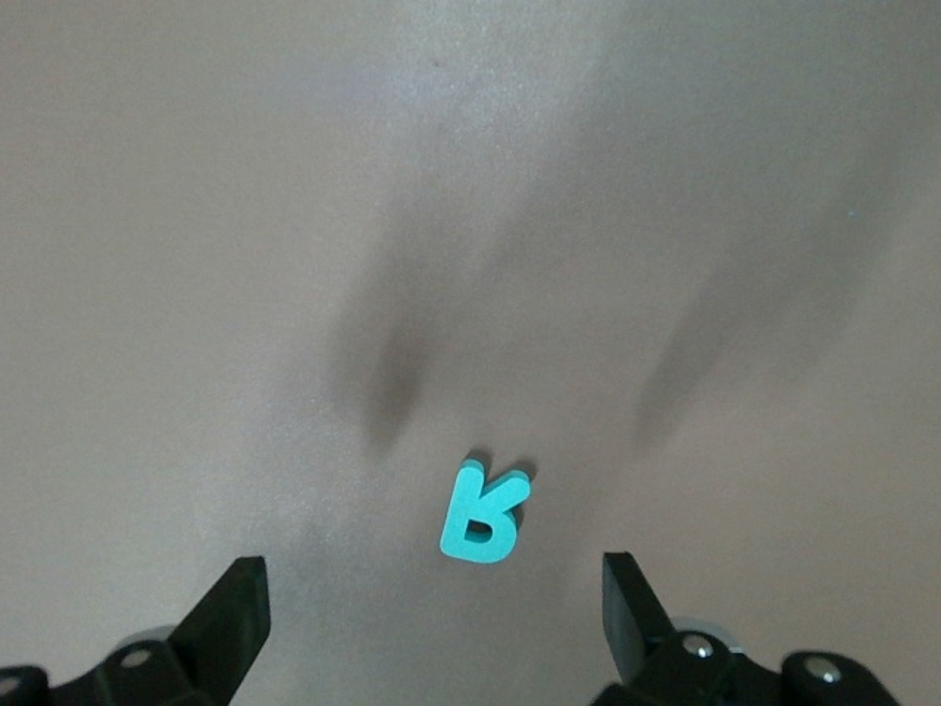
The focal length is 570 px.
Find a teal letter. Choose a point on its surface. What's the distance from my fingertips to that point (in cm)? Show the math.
Where the fingertips would meet: at (436, 562), depth ≈ 16.4 cm
Teal letter: at (475, 503), depth ≈ 19.7 cm
Forward = object depth - fingertip depth = 19.7 - 16.4 = 3.3 cm
Right of the fingertips ≈ 1.2 cm
Down from the fingertips ≈ -0.8 cm
Total distance = sqrt(forward^2 + right^2 + down^2) = sqrt(3.3^2 + 1.2^2 + (-0.8)^2) = 3.6 cm
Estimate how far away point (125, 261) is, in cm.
19.0
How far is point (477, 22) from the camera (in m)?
0.17
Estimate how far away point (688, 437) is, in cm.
19.9
